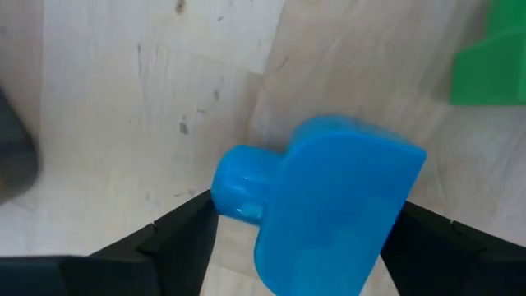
Q: How far does the green block located at (489,69) sit to either side of the jaws (millimetres)? Format: JSON Count left as positive.
A: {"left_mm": -53}
Q: how far up or down should you move the gripper, in its own frame, to line up on the green block located at (489,69) (millimetres)? Format: JSON Positive means up.
A: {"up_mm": 51}
Q: Relative to my fingertips, how far to the side is the blue block located at (329,209) (millimetres)? Format: JSON Count left as positive.
A: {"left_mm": -9}
